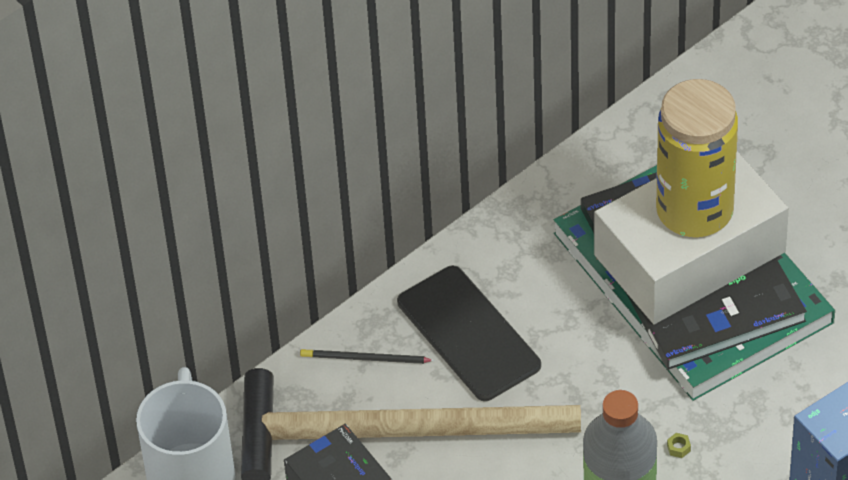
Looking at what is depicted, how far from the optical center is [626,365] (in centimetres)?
327.5

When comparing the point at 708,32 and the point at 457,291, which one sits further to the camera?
the point at 708,32

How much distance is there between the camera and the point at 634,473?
3.062 metres

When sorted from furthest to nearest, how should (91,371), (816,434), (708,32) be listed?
1. (708,32)
2. (91,371)
3. (816,434)

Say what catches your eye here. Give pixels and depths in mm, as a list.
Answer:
- nut [678,439]: 3216 mm
- jar [696,158]: 3131 mm

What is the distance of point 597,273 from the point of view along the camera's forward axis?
10.886 feet

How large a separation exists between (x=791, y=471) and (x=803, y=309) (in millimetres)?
333

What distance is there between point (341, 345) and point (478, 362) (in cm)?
12.9

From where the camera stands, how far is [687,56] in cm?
349.4

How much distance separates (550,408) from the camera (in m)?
3.219

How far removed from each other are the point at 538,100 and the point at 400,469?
0.594 metres

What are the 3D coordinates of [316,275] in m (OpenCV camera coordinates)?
(-0.107, 0.035, 3.579)

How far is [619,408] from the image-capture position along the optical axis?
3030 mm

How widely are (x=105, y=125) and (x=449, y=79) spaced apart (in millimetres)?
475

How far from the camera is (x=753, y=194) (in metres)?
3.255

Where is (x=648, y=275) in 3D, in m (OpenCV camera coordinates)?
(0.200, 0.032, 3.208)

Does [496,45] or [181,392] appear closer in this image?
[181,392]

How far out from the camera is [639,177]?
3378 millimetres
